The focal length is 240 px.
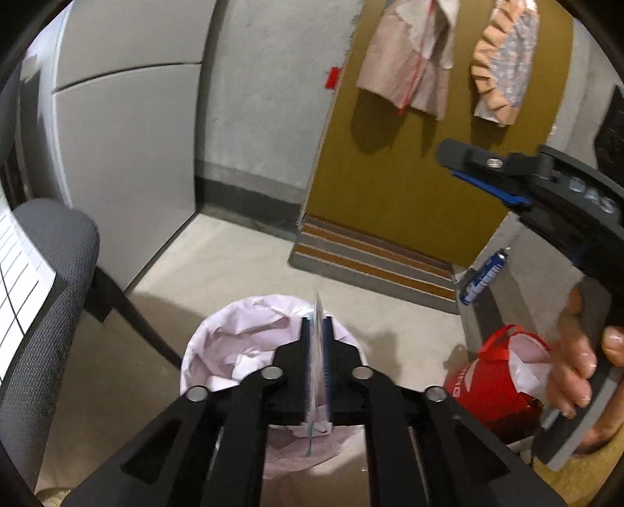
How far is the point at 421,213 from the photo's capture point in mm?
798

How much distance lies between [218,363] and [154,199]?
21.38 inches

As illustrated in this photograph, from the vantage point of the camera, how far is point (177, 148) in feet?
1.965

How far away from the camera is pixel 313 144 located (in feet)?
2.374

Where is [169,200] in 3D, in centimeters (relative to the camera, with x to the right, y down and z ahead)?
(-47.8, -21.7, 67.0)

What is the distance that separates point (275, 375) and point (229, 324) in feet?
0.974

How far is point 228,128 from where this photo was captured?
0.713 metres

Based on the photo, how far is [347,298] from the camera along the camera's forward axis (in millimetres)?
791

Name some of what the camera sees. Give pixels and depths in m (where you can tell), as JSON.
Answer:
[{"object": "pale concrete floor", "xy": [242, 254], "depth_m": 0.816}, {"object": "thin clear plastic wrapper", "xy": [318, 347]}, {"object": "mustard-yellow door", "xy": [410, 195], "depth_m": 0.760}, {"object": "pink-lined round trash bin", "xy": [218, 343], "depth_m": 0.335}]

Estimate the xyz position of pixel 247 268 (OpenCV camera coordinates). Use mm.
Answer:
(-221, 6, 778)

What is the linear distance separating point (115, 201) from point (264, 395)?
62.4cm

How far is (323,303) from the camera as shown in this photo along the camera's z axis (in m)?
0.754

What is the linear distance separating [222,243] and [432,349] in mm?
828

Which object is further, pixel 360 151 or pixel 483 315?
pixel 483 315

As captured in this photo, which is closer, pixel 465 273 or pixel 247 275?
pixel 247 275

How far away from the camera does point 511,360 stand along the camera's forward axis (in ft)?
1.178

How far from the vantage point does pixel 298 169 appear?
2.603ft

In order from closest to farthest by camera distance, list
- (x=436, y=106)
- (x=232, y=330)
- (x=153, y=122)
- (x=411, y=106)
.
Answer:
1. (x=232, y=330)
2. (x=153, y=122)
3. (x=436, y=106)
4. (x=411, y=106)
